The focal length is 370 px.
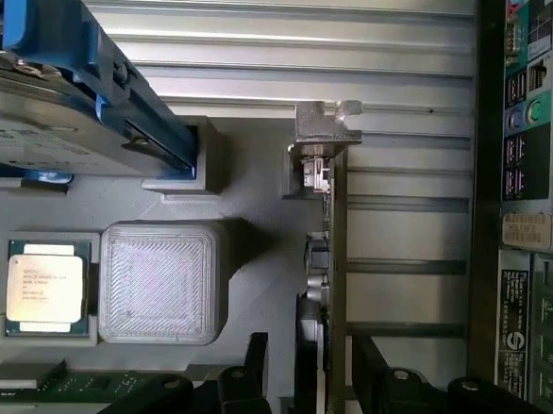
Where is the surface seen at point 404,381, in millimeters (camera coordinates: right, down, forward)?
(33, 46, 96)

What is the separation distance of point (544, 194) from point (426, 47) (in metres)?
0.116

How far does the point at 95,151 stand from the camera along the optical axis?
150 millimetres

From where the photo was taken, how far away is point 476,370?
0.708 ft

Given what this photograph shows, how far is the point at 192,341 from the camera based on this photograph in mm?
85

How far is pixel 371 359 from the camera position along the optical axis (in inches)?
4.46

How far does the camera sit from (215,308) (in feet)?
0.278

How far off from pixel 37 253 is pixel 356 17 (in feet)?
0.781

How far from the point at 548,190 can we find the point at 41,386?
0.918 ft

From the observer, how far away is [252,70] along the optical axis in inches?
9.20

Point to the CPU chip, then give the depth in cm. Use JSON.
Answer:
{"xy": [44, 286], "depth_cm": 20.8}

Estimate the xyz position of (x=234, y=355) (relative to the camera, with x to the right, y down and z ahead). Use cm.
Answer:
(-2.5, 8.8, 22.2)

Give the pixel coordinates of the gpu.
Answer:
(337, 257)

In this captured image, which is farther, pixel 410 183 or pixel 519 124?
pixel 410 183

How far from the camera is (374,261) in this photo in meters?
0.229

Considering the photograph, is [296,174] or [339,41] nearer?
[296,174]

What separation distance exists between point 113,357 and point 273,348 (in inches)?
3.72

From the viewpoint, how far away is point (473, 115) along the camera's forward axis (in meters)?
0.229

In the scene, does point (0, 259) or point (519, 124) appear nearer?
point (519, 124)
